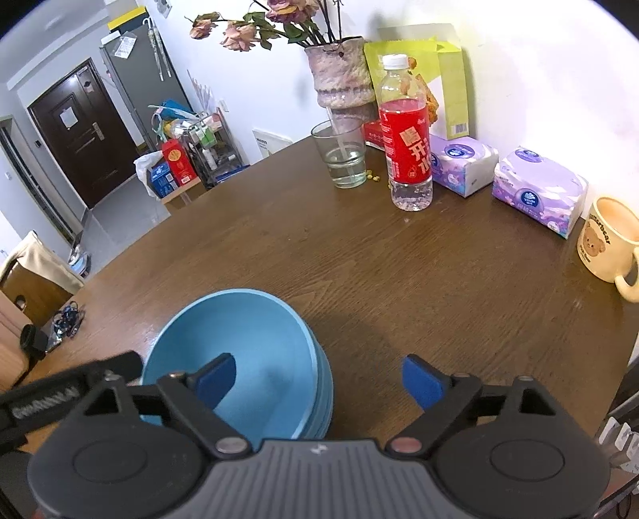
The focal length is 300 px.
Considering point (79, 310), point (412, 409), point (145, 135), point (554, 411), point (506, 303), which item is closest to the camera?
point (554, 411)

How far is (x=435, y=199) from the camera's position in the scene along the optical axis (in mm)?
425

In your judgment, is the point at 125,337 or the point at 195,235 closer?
the point at 125,337

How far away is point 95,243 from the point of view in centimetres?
264.4

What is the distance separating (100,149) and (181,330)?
15.993ft

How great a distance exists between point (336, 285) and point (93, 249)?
340.4 centimetres

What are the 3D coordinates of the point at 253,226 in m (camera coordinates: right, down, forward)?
(-0.117, -0.106, 0.495)

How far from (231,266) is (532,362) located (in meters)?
0.419

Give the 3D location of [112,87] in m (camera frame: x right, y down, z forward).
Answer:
(-3.050, -2.942, 2.766)

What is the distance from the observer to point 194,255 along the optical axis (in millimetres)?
488

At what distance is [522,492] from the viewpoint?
0.035 metres

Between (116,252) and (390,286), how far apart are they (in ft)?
9.248

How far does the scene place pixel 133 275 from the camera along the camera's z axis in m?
0.511

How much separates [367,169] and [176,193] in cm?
159.4

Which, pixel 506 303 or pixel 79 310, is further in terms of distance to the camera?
pixel 79 310

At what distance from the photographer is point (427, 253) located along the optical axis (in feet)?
1.185

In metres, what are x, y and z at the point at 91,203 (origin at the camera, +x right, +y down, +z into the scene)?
(-3.660, -1.355, 3.561)

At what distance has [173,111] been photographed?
1.934 meters

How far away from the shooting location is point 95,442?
4.5 centimetres

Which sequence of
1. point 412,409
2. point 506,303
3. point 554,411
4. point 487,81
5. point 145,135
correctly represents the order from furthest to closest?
point 145,135, point 487,81, point 506,303, point 412,409, point 554,411

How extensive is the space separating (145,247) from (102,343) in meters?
0.242

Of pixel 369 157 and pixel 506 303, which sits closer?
pixel 506 303

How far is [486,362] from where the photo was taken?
10.08 inches
